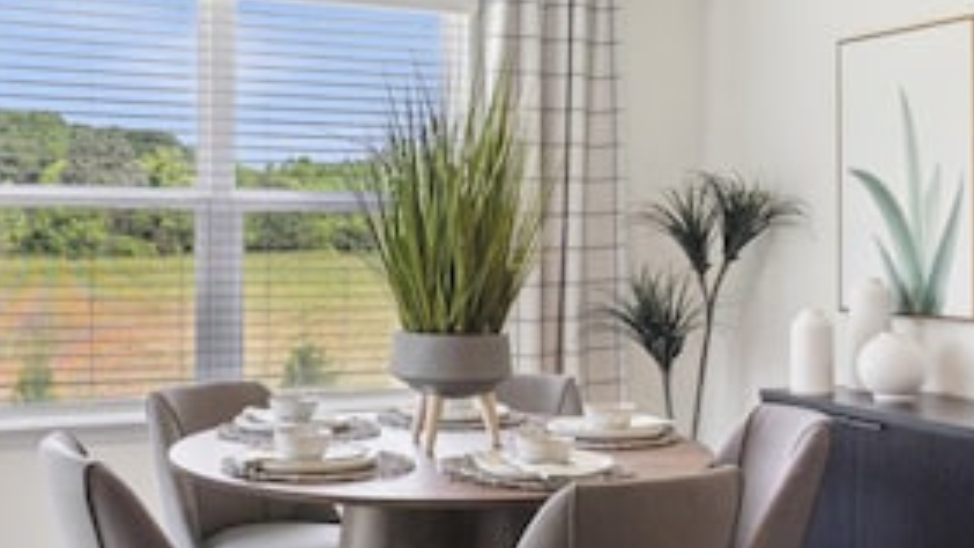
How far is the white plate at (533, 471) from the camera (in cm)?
266.0
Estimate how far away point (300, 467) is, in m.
2.668
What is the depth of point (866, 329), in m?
4.367
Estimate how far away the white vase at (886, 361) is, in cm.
414.1
